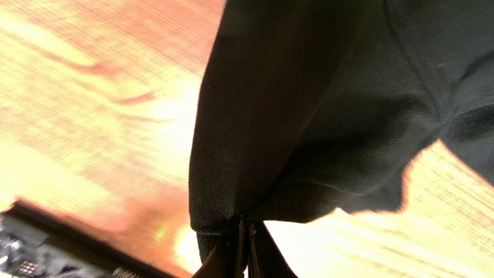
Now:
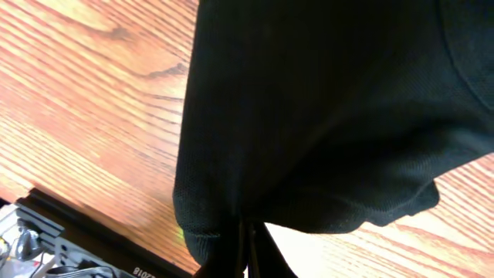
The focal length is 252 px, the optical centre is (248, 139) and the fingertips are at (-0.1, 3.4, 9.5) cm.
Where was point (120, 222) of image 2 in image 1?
[100, 228]
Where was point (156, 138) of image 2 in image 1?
[132, 151]
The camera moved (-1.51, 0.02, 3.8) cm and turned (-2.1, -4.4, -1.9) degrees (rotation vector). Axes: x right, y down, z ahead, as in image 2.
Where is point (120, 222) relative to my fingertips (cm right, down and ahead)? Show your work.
Match in image 1: (100, 228)
Lens distortion: small, but the point shifts too little to triangulate reliably
Depth by eye ≈ 24.3 cm
Right of the camera = (x − centre x) × depth ÷ focal length = (120 − 248) × 24.3 ÷ 252 = -12.3 cm
Down from the camera = (y − centre y) × depth ÷ focal length = (222 − 139) × 24.3 ÷ 252 = 8.0 cm
From the fingertips = (right, down, depth) − fingertips = (-12.3, 8.0, 24.3) − (-0.1, 3.4, 9.5) = (-12.2, 4.6, 14.8) cm
Would the fingertips close on that exact spot? no
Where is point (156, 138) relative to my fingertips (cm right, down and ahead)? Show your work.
Match in image 1: (132, 151)
Lens distortion: small
Corrected for the turn = (132, 151) rotated by (2.1, 4.4, 1.9) degrees = (155, 138)
Disparity in x = 155 − 156 = -1 px, too small to triangulate
Depth by eye ≈ 17.3 cm
Right of the camera = (x − centre x) × depth ÷ focal length = (156 − 248) × 17.3 ÷ 252 = -6.3 cm
Down from the camera = (y − centre y) × depth ÷ focal length = (138 − 139) × 17.3 ÷ 252 = -0.1 cm
From the fingertips = (right, down, depth) − fingertips = (-6.3, -0.1, 17.3) − (-0.1, 3.4, 9.5) = (-6.2, -3.5, 7.8) cm
Would the fingertips close on that exact spot? no
